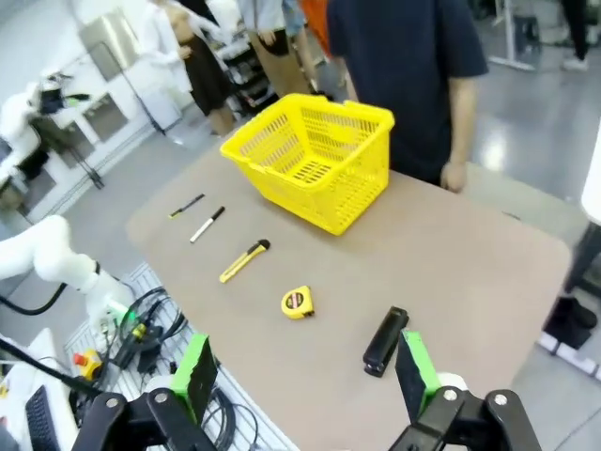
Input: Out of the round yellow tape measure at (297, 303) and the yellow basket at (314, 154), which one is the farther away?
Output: The yellow basket
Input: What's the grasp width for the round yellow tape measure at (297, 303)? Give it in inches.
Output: About 2.3 inches
